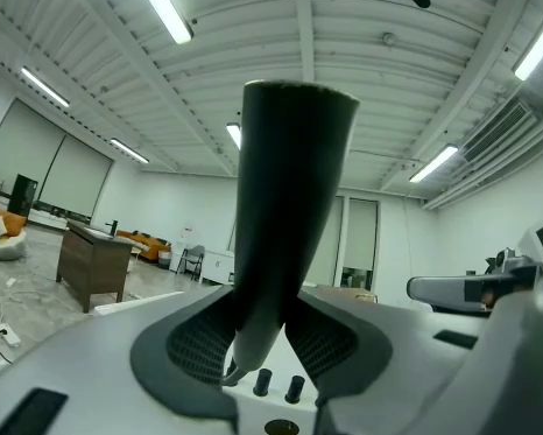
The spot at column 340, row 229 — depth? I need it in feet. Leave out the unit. 13
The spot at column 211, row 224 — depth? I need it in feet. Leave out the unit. 14
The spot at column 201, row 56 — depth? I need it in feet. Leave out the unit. 5
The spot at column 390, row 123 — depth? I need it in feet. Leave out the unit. 7
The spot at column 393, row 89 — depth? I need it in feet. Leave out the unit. 5
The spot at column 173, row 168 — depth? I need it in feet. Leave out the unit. 15
